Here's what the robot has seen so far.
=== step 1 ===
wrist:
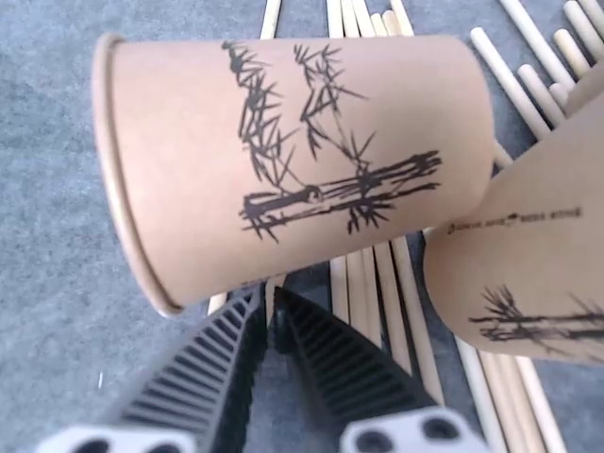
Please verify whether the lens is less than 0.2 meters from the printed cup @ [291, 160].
yes
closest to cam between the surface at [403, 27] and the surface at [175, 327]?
the surface at [175, 327]
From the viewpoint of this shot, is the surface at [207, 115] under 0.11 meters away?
yes
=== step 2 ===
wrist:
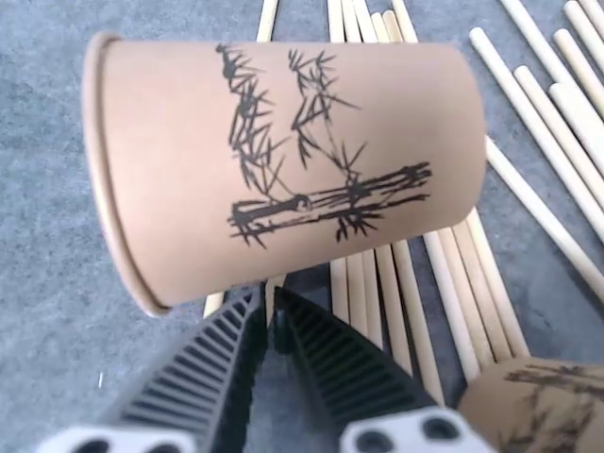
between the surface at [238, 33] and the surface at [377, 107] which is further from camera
the surface at [238, 33]
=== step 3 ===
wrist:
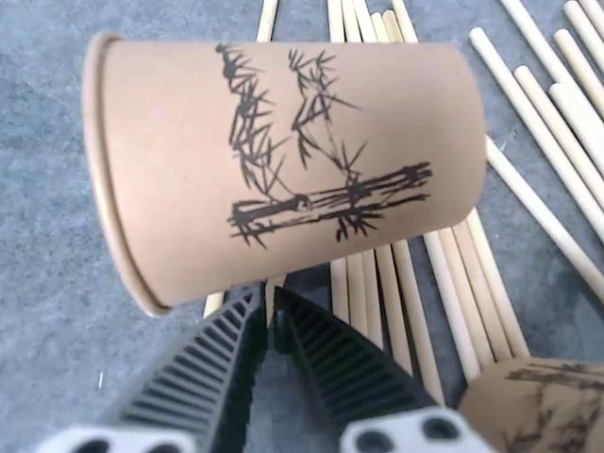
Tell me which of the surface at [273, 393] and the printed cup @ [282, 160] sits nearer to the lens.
the printed cup @ [282, 160]
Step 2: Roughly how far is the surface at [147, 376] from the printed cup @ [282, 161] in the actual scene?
approximately 0.054 meters
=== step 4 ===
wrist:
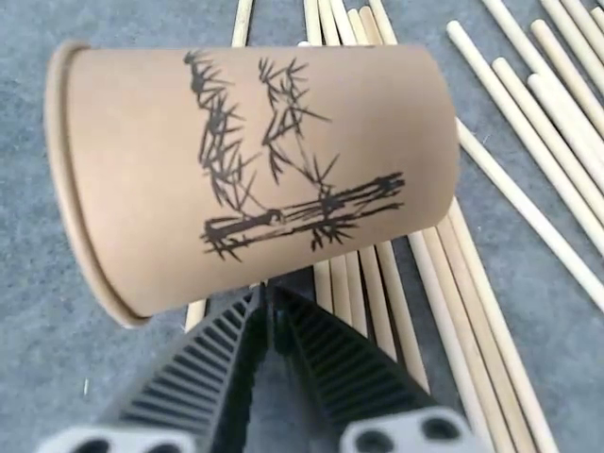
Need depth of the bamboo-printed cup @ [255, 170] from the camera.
approximately 0.076 meters
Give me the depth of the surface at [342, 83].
approximately 0.081 meters
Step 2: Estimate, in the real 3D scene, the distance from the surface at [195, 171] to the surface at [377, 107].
approximately 0.039 meters
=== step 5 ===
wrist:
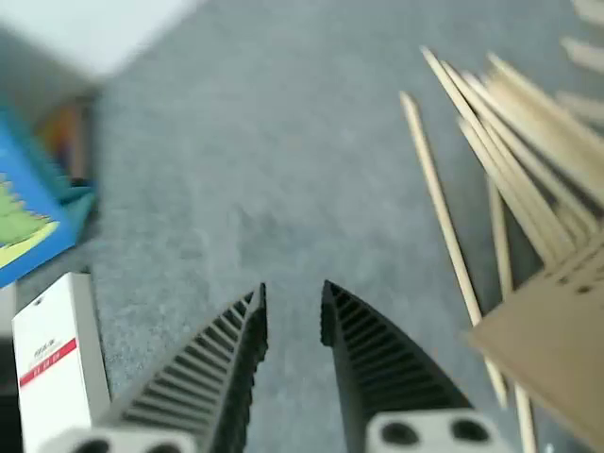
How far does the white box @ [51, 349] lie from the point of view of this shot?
approximately 0.388 meters
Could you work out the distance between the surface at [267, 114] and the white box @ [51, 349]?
approximately 0.288 meters
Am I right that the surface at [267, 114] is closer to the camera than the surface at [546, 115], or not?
no
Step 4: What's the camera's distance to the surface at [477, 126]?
approximately 0.174 meters
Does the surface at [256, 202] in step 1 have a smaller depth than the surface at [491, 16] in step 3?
yes
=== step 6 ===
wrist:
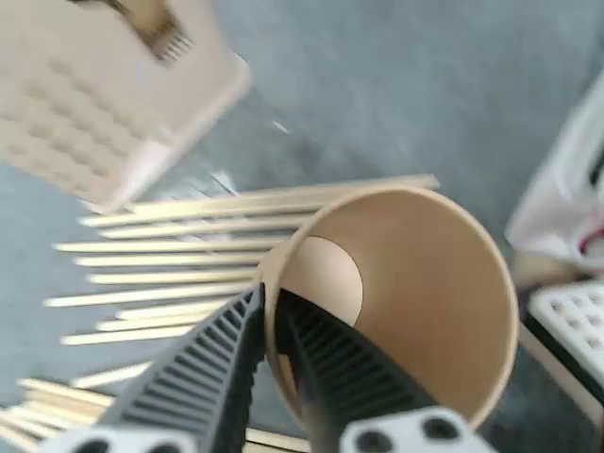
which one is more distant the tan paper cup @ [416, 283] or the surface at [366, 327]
the surface at [366, 327]
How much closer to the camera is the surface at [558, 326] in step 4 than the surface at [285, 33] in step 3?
0.024 meters
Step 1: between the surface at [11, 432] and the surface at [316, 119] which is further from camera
the surface at [11, 432]
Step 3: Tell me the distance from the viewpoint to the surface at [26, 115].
approximately 0.163 meters
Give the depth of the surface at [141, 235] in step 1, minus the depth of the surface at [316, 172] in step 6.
-0.188 meters
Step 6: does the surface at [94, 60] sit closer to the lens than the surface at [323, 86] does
yes
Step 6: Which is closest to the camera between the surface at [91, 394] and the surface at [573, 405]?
the surface at [573, 405]
